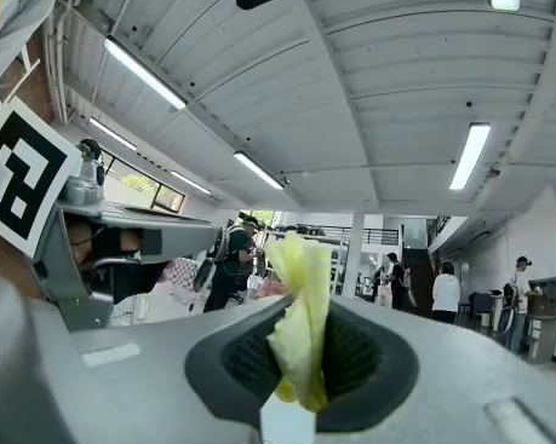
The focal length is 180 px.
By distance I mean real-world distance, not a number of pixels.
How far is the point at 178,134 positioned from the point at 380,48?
340.8 centimetres

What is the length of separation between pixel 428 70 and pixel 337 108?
100.3cm

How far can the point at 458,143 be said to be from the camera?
1.45 meters

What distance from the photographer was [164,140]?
337.9 centimetres

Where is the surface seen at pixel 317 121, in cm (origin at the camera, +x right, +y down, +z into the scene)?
(46.5, -123.2, 200.2)

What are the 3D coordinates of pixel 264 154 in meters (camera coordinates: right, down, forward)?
(-0.250, -1.167, 3.051)

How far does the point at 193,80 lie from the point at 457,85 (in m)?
2.87

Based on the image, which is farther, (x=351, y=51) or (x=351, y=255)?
(x=351, y=255)

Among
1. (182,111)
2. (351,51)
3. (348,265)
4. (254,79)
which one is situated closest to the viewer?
(351,51)

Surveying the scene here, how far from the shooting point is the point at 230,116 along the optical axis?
233.6 centimetres

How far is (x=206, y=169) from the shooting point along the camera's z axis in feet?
13.78

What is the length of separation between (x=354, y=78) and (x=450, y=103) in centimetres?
101.7

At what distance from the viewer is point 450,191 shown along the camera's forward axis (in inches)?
93.48

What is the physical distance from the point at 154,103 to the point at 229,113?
4.452ft

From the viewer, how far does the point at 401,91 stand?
1.24 meters

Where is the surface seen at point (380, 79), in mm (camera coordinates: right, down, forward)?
(906, -1309, 1212)

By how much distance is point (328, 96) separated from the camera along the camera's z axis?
1.61 meters

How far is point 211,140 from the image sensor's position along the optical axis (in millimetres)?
2994

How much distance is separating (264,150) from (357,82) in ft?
6.16

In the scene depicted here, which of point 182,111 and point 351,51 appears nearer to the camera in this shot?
point 351,51

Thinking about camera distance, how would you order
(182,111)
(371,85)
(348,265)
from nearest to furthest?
(371,85)
(182,111)
(348,265)

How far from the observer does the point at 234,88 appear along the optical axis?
1.84 meters

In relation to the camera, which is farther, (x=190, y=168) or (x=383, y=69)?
(x=190, y=168)
